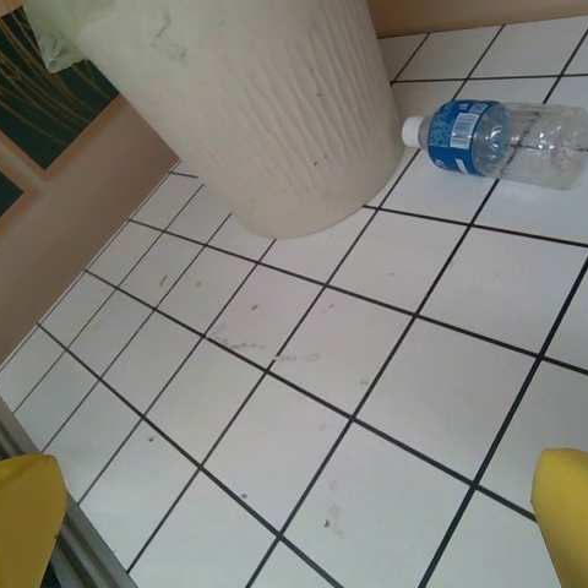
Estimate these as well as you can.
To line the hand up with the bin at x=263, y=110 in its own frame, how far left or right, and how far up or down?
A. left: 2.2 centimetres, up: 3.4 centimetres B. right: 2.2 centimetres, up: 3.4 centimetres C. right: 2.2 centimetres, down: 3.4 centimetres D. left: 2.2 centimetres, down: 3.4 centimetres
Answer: A
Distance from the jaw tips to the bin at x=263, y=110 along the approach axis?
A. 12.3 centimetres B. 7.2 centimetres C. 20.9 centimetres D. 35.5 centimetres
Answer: D
